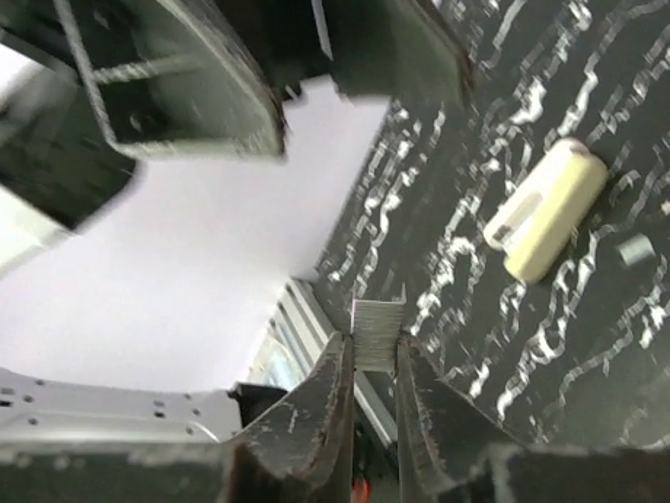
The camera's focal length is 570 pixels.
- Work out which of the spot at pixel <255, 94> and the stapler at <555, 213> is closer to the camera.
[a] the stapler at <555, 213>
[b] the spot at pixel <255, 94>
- b
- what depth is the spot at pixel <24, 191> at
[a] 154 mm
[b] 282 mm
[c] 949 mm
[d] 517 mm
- b
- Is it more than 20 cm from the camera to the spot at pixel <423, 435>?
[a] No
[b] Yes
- a
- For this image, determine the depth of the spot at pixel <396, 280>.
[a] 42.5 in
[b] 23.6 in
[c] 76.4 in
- b
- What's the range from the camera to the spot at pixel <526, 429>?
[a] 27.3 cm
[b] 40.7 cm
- b
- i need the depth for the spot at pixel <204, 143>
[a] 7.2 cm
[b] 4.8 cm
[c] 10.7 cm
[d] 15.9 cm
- d
